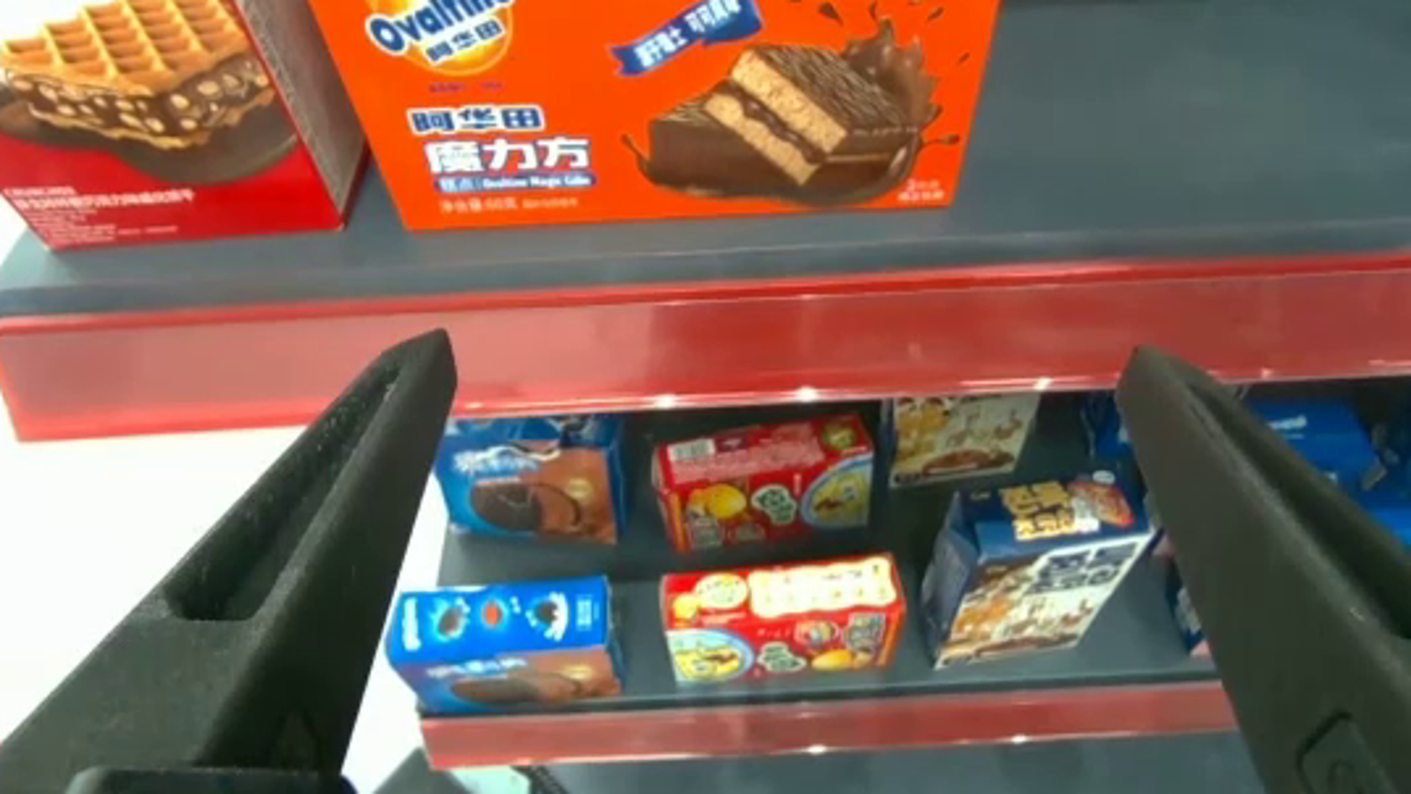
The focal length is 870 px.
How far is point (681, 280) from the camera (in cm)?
26.8
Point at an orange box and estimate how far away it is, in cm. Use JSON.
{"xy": [626, 77], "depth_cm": 23.0}
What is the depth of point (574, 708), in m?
0.60
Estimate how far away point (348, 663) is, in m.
0.09
